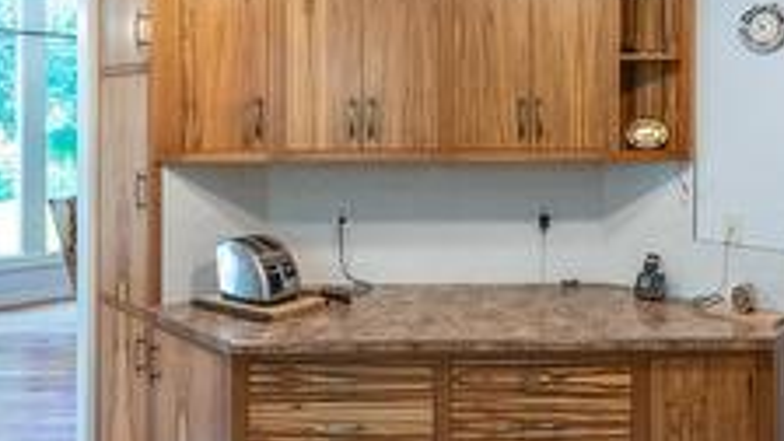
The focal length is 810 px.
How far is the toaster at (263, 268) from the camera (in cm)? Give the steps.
Opposite edges: (214, 268), (299, 269)
Physical size ≈ 28.2 cm
Apparent size = √((299 - 214)² + (269 - 268)²) = 85 px
Distance from the camera = focal length · physical size / apparent size = 810 · 28.2 / 85 = 268.7 cm
